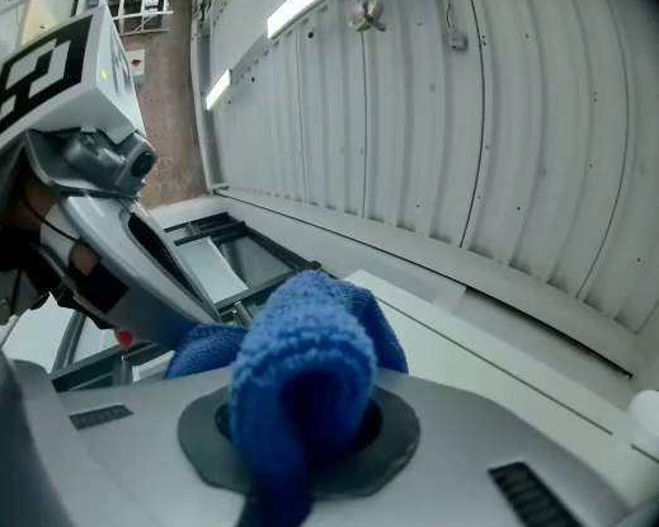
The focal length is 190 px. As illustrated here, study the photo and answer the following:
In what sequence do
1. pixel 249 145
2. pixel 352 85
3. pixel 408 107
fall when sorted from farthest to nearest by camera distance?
1. pixel 249 145
2. pixel 352 85
3. pixel 408 107

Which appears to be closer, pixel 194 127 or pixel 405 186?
pixel 405 186

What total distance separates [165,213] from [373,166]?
364.1 centimetres

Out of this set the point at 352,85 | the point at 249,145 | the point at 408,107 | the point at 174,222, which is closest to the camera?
the point at 408,107

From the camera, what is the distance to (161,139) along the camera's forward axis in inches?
100.51

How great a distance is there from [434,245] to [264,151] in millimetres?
2287

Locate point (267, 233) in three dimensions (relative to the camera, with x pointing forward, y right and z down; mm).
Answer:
(2224, -751, -371)

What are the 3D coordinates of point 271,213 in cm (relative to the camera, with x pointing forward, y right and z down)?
(198.8, -63.3, -54.4)

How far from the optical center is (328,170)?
1.586 meters

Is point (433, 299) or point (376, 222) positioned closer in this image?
point (433, 299)

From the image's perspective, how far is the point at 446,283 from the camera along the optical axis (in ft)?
3.028

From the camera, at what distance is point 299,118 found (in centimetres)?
156.2

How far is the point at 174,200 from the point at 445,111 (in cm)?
469.7

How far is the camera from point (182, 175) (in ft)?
10.371

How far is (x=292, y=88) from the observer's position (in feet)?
4.730

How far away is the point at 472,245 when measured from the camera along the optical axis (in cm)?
99.7

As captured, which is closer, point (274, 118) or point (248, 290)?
point (248, 290)

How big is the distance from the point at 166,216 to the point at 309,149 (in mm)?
3045

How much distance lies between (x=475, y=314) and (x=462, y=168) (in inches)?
29.16

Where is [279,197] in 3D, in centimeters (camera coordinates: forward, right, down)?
(231.2, -62.3, -84.8)

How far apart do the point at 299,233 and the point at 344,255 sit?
56.0 centimetres

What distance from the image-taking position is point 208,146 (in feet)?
10.594

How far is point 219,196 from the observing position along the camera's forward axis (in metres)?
3.516
